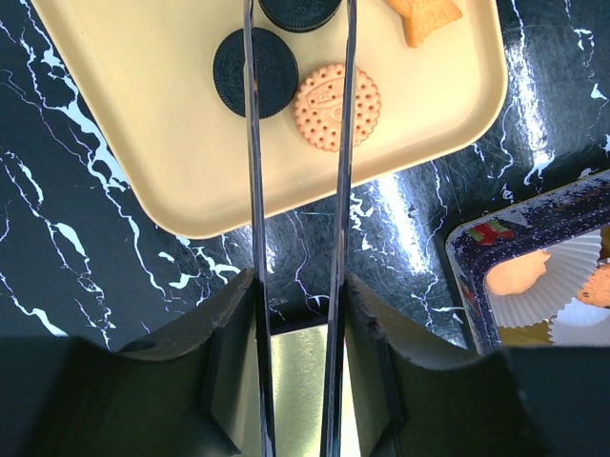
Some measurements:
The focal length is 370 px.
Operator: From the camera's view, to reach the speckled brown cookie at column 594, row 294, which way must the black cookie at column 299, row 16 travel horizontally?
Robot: right
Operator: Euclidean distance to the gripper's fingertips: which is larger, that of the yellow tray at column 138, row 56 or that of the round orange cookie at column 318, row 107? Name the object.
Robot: the yellow tray
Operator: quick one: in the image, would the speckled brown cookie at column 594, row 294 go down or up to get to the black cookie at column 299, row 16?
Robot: up
